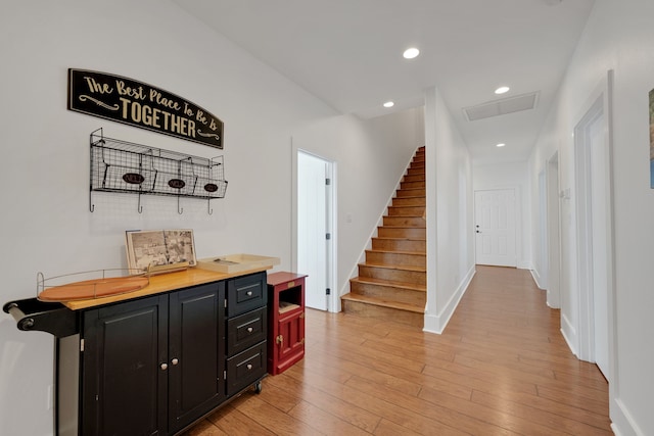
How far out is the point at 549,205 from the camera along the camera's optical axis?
374 cm

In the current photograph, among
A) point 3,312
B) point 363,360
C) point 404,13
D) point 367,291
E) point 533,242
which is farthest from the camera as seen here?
point 533,242

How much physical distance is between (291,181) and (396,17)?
5.46 ft

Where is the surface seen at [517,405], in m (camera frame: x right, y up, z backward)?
(1.26, -1.25, -1.85)

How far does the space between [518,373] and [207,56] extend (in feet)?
11.6

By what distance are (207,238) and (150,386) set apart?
1025 mm

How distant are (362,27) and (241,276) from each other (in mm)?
2092

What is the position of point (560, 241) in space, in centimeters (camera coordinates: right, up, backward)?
(256, -26, -307)

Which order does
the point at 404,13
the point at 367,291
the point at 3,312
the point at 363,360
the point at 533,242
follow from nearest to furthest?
the point at 3,312 → the point at 404,13 → the point at 363,360 → the point at 367,291 → the point at 533,242

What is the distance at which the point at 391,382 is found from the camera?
2135 mm

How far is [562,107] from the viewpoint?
9.73ft

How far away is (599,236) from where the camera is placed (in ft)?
7.31

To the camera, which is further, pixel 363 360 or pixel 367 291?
pixel 367 291

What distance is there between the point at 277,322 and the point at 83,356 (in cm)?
128

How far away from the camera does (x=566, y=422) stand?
1.70 metres

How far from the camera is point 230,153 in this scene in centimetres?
232

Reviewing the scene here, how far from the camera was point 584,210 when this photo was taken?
2363 mm

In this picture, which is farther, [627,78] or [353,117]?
[353,117]

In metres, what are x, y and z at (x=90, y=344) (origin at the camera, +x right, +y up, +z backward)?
(-1.01, -0.54, -1.19)

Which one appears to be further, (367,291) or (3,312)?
(367,291)

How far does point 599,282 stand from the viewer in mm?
2270

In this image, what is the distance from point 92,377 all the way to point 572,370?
327cm

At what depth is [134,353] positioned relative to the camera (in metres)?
1.33
